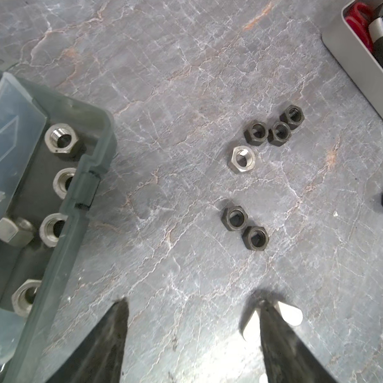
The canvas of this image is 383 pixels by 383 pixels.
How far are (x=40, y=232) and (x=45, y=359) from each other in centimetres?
9.1

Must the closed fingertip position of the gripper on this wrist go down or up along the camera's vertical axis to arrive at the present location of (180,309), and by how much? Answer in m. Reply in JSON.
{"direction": "down", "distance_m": 0.046}

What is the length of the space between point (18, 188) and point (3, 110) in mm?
63

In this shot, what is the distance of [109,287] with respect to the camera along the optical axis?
0.180m

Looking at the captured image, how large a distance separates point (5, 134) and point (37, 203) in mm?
56

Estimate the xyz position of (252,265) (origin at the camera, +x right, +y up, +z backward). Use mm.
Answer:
(59, -66, -203)

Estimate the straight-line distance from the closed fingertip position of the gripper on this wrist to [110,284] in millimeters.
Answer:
112

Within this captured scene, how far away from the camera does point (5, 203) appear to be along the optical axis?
168mm

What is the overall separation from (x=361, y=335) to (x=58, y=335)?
27.9cm

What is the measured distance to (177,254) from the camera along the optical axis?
0.634 ft

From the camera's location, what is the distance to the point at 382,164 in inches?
9.69

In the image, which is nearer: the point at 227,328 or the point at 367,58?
the point at 227,328

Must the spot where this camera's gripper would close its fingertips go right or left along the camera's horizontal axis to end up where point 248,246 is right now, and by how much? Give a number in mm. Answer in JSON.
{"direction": "right", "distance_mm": 53}

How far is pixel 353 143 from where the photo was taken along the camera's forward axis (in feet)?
0.799

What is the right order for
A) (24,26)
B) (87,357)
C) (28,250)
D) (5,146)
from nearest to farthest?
(87,357) < (5,146) < (28,250) < (24,26)

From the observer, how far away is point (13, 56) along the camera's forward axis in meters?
0.194

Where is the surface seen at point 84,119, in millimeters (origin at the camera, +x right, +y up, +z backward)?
(-85, 54, -172)

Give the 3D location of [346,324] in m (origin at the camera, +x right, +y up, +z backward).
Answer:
(0.154, -0.123, -0.211)

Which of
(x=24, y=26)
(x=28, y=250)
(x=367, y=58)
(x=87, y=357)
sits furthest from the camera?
(x=367, y=58)

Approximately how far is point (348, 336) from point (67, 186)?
0.295 m

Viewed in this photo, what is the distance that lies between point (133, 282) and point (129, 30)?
22.8 cm

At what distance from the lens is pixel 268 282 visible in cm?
20.4

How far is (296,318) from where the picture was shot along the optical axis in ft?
0.619

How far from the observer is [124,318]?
0.301 ft

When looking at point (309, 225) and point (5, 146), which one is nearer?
point (5, 146)

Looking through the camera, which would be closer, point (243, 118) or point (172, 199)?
point (172, 199)

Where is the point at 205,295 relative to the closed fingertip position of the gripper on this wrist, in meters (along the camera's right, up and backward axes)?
(0.012, -0.037, -0.098)
